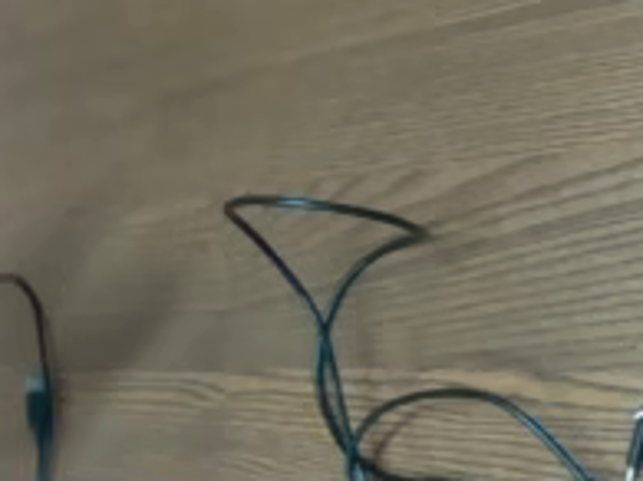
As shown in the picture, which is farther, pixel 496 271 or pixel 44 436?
pixel 44 436

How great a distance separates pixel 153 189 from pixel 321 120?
16.4 centimetres

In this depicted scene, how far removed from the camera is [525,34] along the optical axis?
60.8cm

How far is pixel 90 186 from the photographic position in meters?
0.870

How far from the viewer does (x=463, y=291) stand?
60.3cm

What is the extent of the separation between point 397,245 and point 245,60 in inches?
8.22

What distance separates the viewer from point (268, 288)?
28.00 inches

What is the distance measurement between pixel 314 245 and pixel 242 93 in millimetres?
142

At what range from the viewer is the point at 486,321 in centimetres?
58.7

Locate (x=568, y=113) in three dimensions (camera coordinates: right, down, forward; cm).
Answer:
(13.7, -7.0, 57.6)

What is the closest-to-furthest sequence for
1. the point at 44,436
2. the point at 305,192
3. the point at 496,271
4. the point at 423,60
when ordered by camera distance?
the point at 496,271 < the point at 423,60 < the point at 305,192 < the point at 44,436

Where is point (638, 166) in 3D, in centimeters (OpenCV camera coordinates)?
(16.5, -3.8, 54.0)

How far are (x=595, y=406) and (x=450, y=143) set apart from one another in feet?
0.603

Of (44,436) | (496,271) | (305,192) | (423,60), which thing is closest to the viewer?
(496,271)

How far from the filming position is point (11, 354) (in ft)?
2.929

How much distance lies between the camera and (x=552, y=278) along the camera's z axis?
1.848ft

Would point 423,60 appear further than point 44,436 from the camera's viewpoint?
No

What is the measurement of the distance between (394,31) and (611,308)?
244 mm

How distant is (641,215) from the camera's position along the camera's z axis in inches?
20.99

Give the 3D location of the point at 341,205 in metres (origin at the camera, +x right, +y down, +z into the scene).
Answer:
(0.015, -0.022, 0.680)

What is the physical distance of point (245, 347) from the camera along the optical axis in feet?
2.342

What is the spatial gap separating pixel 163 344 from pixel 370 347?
187mm
